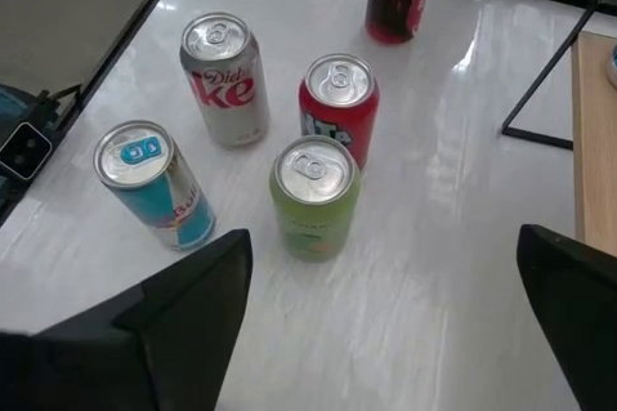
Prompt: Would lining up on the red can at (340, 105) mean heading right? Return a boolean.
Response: False

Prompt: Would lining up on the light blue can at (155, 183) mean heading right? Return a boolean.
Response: False

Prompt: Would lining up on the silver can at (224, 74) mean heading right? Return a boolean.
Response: False

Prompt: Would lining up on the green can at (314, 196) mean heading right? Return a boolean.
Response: False

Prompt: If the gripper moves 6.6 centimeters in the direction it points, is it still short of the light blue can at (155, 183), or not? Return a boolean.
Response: True

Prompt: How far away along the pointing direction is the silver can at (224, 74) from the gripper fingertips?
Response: 250 millimeters.

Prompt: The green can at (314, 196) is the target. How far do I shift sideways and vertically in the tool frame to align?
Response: Left 33 millimeters, then down 52 millimeters.

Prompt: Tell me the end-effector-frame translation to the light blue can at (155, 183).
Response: Left 137 millimeters, then down 40 millimeters, then forward 158 millimeters.

